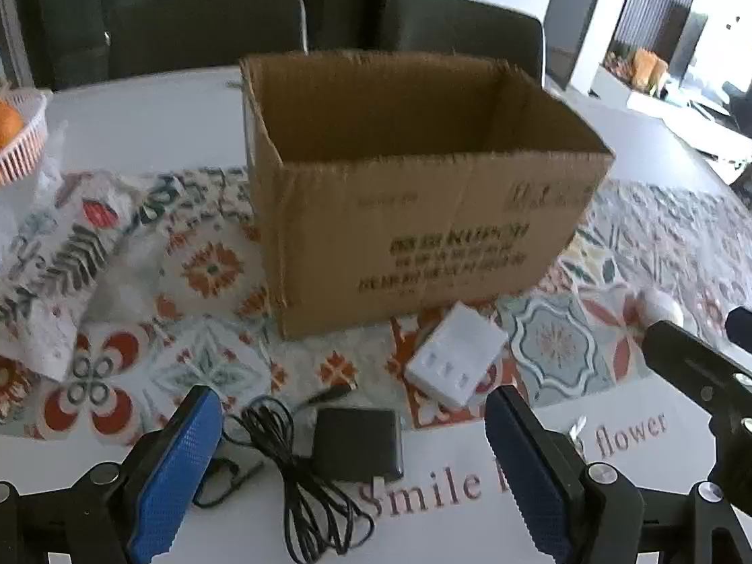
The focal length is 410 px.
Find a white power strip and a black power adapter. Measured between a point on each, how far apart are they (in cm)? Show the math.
White power strip: at (456, 363), depth ≈ 27.8 cm
Black power adapter: at (357, 445), depth ≈ 22.7 cm
Difference in the image plane ≈ 7.9 cm
Depth difference = 27.8 - 22.7 = 5.1 cm
Straight-line distance = √(difference in the image plane² + depth difference²) = √(7.9² + 5.1²) = 9.4 cm
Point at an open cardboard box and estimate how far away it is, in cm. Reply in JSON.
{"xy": [424, 215], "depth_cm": 22.4}
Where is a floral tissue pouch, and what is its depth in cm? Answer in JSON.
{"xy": [69, 242], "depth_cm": 26.6}
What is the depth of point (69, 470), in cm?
21.0
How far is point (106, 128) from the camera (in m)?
0.46
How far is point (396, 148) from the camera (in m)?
0.36
